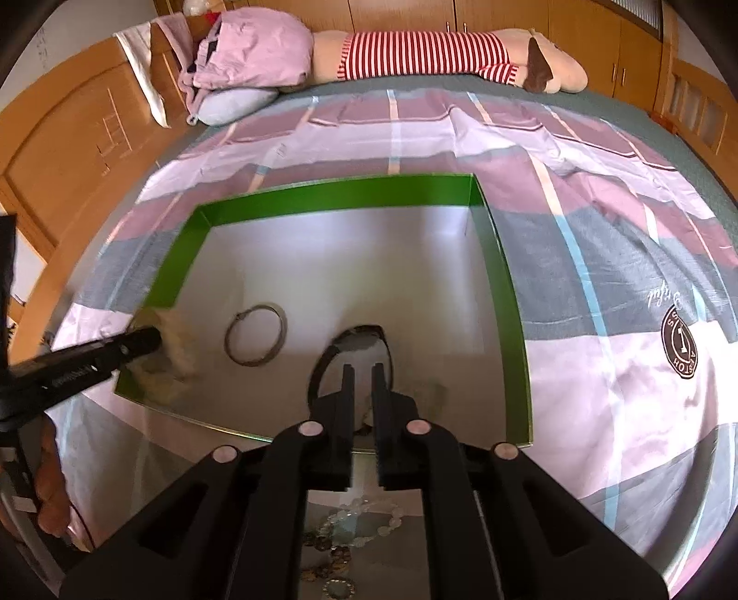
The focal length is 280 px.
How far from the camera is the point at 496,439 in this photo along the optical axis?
16.2 centimetres

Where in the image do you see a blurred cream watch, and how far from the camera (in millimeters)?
[169, 344], 158 millimeters

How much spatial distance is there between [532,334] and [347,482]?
195 mm

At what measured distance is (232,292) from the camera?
0.880 feet

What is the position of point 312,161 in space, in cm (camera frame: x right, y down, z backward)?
(-7.8, -21.2, -39.0)

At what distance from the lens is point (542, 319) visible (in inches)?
8.03

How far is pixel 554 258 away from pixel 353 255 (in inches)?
7.92

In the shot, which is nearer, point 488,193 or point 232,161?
point 488,193

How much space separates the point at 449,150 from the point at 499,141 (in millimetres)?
76

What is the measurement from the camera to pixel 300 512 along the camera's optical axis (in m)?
0.05

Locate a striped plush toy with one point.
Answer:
(443, 56)

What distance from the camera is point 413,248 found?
26.2 centimetres

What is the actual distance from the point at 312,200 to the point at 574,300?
25.7cm

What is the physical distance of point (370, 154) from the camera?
14.86 inches

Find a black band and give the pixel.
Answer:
[360,339]

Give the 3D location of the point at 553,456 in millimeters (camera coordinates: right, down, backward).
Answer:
(134, 110, -147)

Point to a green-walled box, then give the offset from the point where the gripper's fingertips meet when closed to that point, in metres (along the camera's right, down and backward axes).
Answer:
(332, 194), offset (-0.029, -0.129, -0.105)

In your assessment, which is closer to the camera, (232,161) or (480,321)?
(480,321)

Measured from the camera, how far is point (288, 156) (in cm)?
41.2

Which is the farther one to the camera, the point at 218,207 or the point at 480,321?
the point at 218,207

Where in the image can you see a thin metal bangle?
[255, 340]

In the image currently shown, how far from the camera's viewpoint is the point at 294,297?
0.828ft
